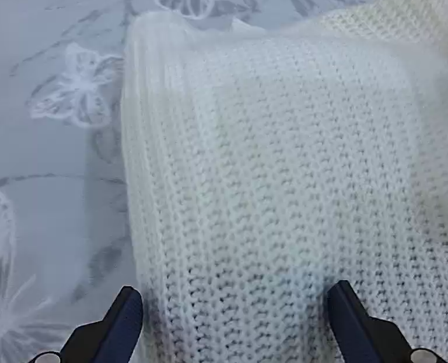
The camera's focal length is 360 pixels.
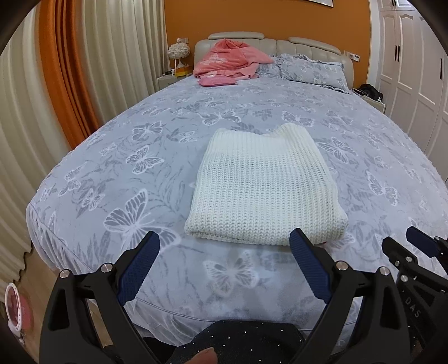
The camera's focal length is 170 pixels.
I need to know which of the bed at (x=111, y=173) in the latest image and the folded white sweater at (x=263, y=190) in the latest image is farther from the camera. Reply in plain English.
My answer is the bed.
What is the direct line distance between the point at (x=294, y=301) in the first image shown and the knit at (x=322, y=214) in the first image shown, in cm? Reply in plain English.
Just about 3.3 cm.
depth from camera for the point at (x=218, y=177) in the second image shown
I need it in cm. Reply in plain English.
It's 24.4 cm away.
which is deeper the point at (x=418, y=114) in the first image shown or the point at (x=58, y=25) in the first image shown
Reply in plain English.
The point at (x=58, y=25) in the first image shown is farther.
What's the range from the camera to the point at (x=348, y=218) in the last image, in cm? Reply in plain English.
24.2 cm, roughly.
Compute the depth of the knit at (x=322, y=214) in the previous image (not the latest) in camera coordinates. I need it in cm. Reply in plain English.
Maybe 12.5 cm.
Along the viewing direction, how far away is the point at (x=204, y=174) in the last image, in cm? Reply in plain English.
Approximately 25.4 cm.
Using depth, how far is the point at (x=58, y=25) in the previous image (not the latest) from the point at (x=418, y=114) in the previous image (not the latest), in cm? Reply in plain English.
It comes to 25.1 cm.
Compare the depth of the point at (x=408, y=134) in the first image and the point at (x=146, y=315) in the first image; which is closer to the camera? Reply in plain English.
the point at (x=146, y=315) in the first image
